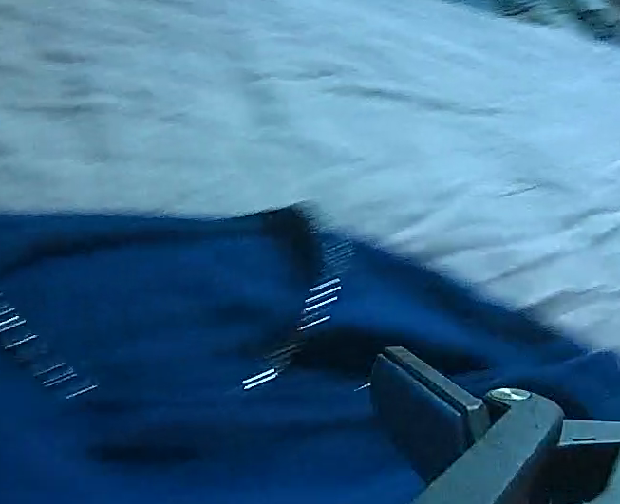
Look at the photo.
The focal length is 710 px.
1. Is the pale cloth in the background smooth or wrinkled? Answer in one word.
Wrinkled
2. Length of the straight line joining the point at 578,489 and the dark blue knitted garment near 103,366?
19.2 cm
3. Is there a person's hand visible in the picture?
No, there is no hand in view.
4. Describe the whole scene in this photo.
A blue piece of fabric with rows of shiny, light-catching marks lies on a pale, wrinkled cloth surface. Part of a grey gripper reaches in from the bottom right. The image has a strong blue tint and is blurred by motion.
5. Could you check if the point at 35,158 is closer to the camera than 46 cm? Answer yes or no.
yes
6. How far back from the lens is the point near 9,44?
36.2 cm
